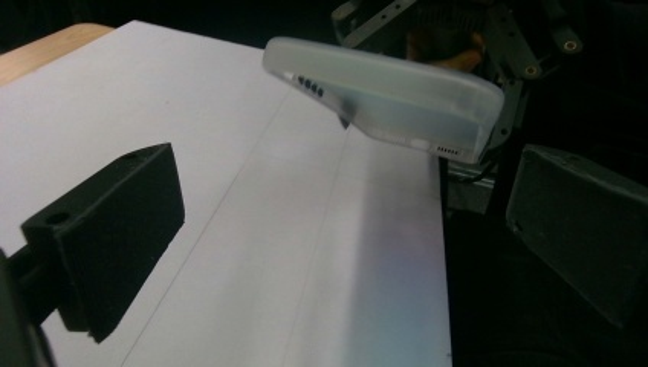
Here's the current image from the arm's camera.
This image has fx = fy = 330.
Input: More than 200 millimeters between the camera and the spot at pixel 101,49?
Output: Yes.
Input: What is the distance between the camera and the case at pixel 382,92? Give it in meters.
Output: The camera is 0.101 meters from the case at pixel 382,92.
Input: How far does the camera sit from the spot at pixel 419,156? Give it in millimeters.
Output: About 386 millimeters from the camera.
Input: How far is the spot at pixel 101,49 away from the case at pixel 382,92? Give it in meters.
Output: It comes to 0.517 meters.
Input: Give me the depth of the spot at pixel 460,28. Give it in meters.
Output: Roughly 0.200 meters.
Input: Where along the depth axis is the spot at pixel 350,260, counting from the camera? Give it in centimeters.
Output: Roughly 27.0 centimeters from the viewpoint.
